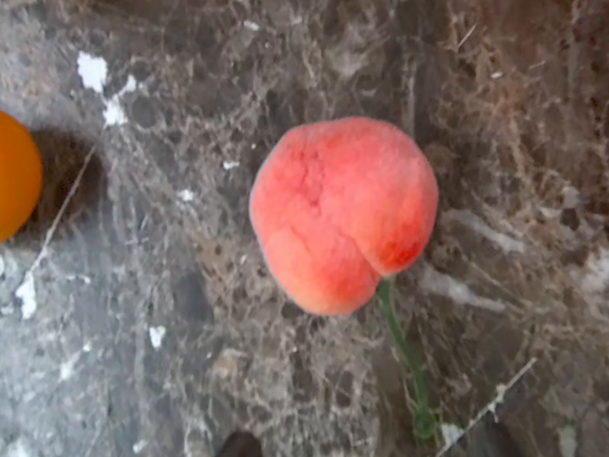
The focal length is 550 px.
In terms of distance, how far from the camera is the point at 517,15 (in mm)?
148

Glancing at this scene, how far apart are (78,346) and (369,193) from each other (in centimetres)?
8.8

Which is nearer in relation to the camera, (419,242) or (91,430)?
(419,242)

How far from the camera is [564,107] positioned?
147mm

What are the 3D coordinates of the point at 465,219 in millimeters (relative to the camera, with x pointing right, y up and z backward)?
(44, 3, -148)

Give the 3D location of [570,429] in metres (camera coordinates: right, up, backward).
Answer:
(0.070, -0.048, -0.147)

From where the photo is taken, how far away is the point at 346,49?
150 mm

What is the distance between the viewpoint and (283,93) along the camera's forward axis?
5.96 inches

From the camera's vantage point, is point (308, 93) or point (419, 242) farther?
point (308, 93)

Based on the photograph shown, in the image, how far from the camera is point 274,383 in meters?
0.151

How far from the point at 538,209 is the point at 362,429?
71 millimetres

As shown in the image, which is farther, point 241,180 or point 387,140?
point 241,180

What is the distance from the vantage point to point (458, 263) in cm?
14.8

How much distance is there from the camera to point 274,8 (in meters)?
0.151

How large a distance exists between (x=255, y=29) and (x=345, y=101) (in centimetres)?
3.1

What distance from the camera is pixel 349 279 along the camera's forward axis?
0.115m

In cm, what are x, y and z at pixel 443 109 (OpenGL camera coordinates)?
(3.9, 3.1, -14.9)

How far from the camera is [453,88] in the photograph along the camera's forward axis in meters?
0.149

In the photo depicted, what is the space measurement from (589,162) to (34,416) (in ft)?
0.516

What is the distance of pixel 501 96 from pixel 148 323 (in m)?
0.110
